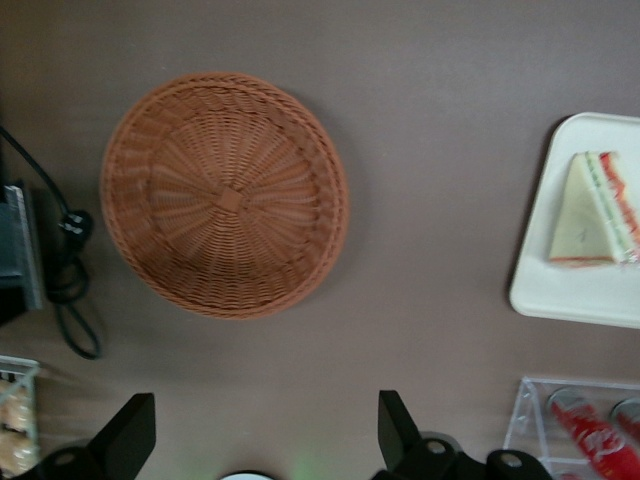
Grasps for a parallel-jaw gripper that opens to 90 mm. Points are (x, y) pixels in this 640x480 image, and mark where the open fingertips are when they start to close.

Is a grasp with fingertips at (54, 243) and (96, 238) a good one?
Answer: No

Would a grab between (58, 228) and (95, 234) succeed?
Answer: Yes

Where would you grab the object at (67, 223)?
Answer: [[53, 224], [99, 233]]

